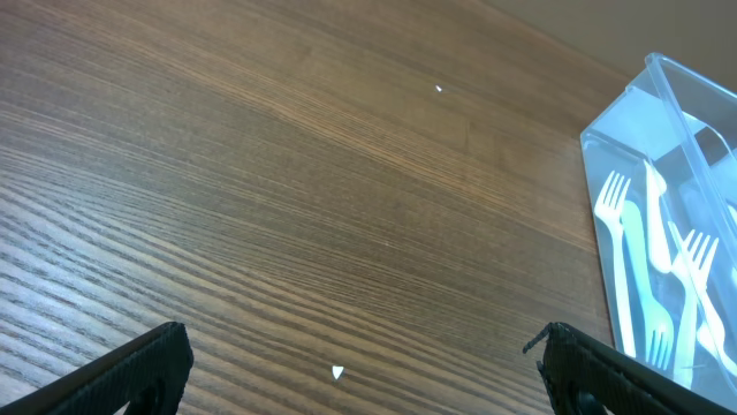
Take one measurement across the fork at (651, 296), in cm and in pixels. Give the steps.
True size ≈ 12.7 cm
Opposite edges: (636, 205), (663, 369)
Size in pixels = √((663 − 636)² + (369 − 205)²) = 166 px
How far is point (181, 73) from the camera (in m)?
0.268
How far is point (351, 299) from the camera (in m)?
0.219
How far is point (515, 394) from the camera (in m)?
0.221
